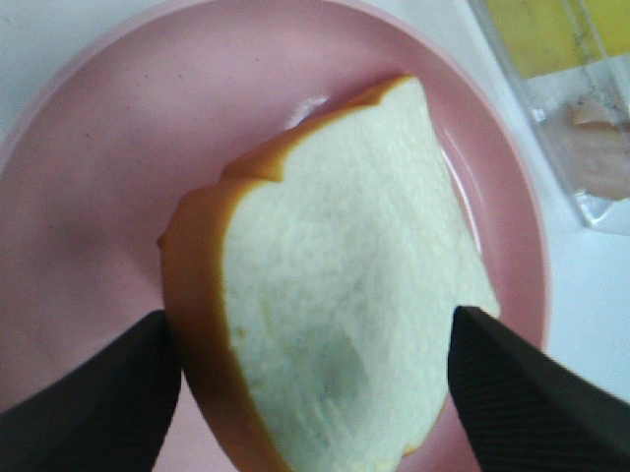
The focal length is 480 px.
The picture puts the point at (113, 336) at a depth of 160 mm.
As for the point at (239, 406) and the point at (582, 386), the farther away is the point at (239, 406).
A straight line from the point at (218, 377) to the point at (95, 368) would be 25 mm long.
As for the point at (529, 397) and the point at (129, 28), the farther away is the point at (129, 28).
